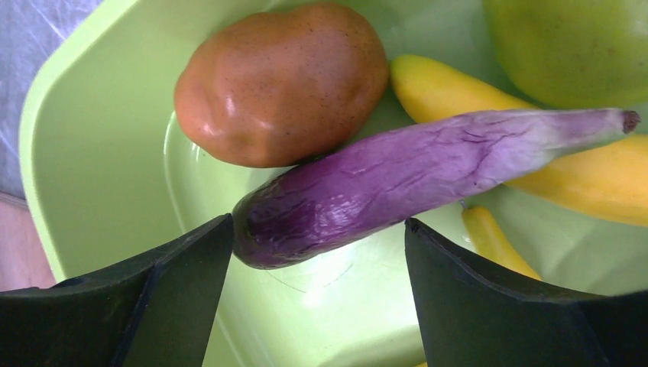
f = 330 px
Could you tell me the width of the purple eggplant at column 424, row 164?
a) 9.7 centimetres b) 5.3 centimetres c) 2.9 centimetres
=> c)
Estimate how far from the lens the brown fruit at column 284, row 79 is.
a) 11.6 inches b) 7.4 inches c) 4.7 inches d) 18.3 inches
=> c)
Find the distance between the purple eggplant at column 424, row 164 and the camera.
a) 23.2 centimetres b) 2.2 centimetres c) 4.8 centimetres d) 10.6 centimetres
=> d)
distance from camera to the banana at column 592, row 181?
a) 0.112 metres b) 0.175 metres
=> a)
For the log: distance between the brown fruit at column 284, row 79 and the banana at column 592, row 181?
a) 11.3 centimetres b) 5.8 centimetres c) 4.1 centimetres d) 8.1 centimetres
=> a)
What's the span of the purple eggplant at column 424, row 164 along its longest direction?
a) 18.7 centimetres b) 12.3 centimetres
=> b)
